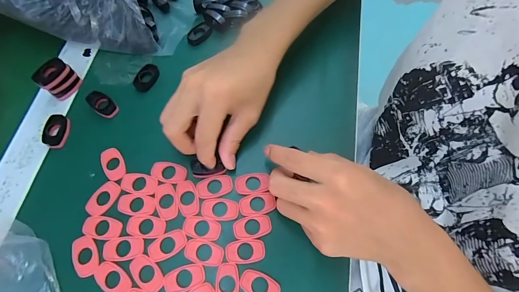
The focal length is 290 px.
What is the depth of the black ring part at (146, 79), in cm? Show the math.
Opposite edges: (156, 66), (136, 90)
Actual size ≈ 3.4 cm
Apparent size = √((156 − 136)² + (90 − 66)²) = 31 px
Distance = focal length × actual size / apparent size = 290 × 3.4 / 31 = 31.8 cm
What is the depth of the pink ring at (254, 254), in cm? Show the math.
Opposite edges: (225, 252), (265, 250)
Actual size ≈ 3.3 cm
Apparent size = √((265 − 225)² + (252 − 250)²) = 40 px
Distance = focal length × actual size / apparent size = 290 × 3.3 / 40 = 23.9 cm
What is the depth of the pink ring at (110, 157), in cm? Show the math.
Opposite edges: (106, 149), (119, 179)
Actual size ≈ 3.1 cm
Apparent size = √((119 − 106)² + (179 − 149)²) = 33 px
Distance = focal length × actual size / apparent size = 290 × 3.1 / 33 = 27.2 cm
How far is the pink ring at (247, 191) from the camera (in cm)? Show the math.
Opposite edges: (235, 186), (268, 181)
Actual size ≈ 3.1 cm
Apparent size = √((268 − 235)² + (186 − 181)²) = 33 px
Distance = focal length × actual size / apparent size = 290 × 3.1 / 33 = 27.2 cm
